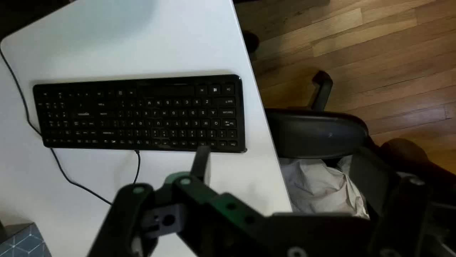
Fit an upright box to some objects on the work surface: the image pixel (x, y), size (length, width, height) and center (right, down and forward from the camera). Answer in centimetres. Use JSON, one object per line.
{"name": "black keyboard", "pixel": [183, 113], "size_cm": [44.2, 13.8, 2.4], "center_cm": [-18.7, -2.6, 50.9]}

